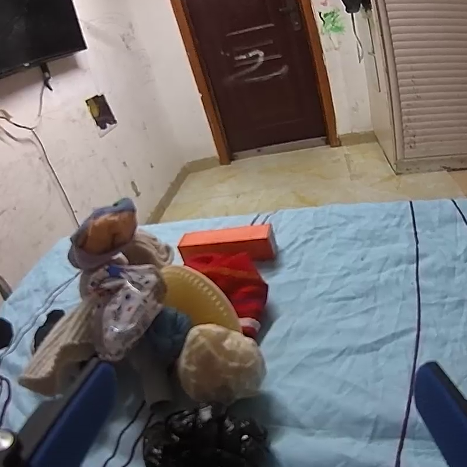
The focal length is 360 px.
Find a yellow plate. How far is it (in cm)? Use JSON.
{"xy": [199, 297], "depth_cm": 22.2}
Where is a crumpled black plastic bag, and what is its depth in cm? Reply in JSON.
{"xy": [204, 450], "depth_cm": 16.1}
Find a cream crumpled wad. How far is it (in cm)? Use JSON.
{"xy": [222, 364], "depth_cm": 19.3}
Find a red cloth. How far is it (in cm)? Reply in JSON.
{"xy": [233, 278], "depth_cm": 27.6}
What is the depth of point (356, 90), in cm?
222.2
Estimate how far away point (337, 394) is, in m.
0.20
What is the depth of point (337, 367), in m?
0.22
